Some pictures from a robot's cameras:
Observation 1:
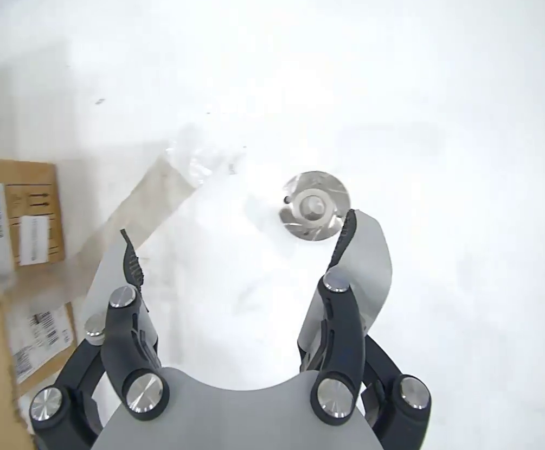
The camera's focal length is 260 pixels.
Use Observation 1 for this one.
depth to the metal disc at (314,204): 20.8 centimeters
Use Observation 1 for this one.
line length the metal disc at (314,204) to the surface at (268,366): 15.8 centimeters
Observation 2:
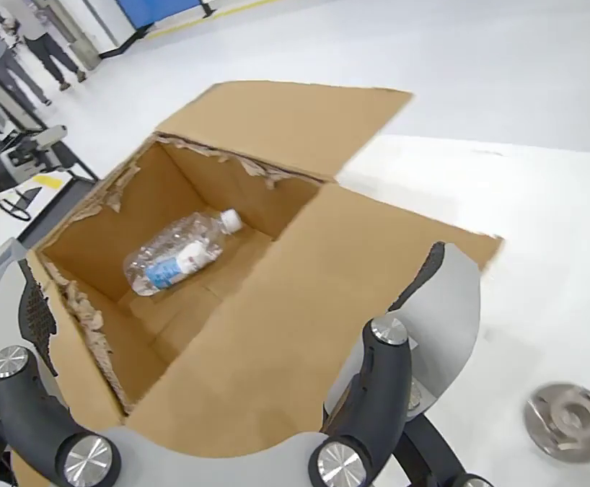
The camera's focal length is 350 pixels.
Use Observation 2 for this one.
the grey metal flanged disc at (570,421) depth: 27.4 centimeters
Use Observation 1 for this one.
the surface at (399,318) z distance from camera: 22.0 centimeters
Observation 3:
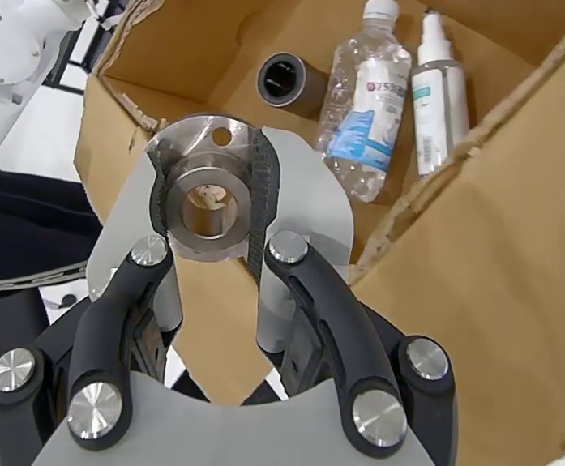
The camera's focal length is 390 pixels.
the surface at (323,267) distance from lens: 8.8 centimeters
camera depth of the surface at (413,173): 35.7 centimeters
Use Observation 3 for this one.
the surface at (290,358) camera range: 9.8 centimeters
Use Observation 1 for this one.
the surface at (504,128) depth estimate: 18.7 centimeters
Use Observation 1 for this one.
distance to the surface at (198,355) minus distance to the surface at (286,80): 5.0 centimeters
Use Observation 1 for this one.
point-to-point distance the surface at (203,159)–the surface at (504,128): 23.5 centimeters
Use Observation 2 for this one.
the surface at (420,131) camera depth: 144.5 centimeters
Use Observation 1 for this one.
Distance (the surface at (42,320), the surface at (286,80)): 33.5 centimeters
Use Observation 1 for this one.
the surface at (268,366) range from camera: 24.8 centimeters
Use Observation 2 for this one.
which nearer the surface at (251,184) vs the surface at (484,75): The surface at (251,184)
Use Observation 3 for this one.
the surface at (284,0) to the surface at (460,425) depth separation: 17.2 centimeters
